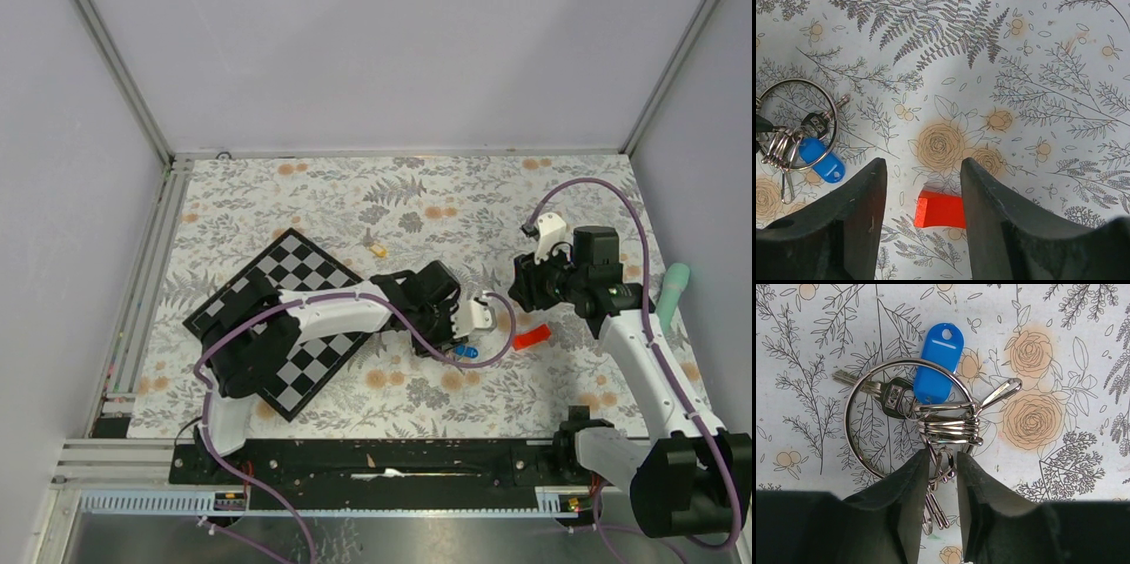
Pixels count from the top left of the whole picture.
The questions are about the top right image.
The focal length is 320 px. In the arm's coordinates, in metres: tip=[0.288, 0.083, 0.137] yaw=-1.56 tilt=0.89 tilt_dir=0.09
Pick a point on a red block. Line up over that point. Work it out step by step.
Red block: pixel (941, 210)
Where the gripper would land: (940, 147)
Offset right in the image ≈ 0.002 m
Offset up in the image ≈ -0.052 m
Image right, in the arm's axes = (cos(yaw), sin(yaw)) = (cos(-1.56), sin(-1.56)) = (0.011, -1.000)
Image up, in the arm's axes = (-sin(yaw), cos(yaw)) = (1.000, 0.011)
Move = offset right * image right + offset up * image up = 0.002 * (0.011, -1.000) + (-0.052) * (1.000, 0.011) = (-0.052, -0.003) m
Target = tip + move = (0.288, 0.083) + (-0.052, -0.003) = (0.236, 0.080) m
Distance to move = sqrt((-0.052)^2 + (-0.003)^2) = 0.052 m
Already lined up (within 0.02 m)? 0.052 >= 0.02, so no
